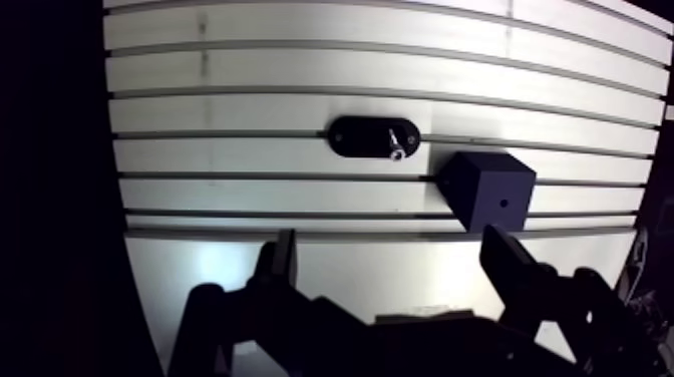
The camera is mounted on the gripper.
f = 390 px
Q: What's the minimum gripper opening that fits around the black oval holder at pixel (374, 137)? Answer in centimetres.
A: Approximately 4.5 cm.
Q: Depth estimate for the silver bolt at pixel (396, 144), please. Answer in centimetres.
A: I'd say 39.0 cm.
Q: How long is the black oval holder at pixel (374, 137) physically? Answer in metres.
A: Estimated 0.107 m.
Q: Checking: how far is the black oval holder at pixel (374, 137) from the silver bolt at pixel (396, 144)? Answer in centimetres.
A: Roughly 3.2 cm in a straight line.
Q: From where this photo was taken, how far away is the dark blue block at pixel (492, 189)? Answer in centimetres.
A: It's 38.4 cm away.
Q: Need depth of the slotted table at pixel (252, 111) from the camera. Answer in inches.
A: Looks like 16.2 in.
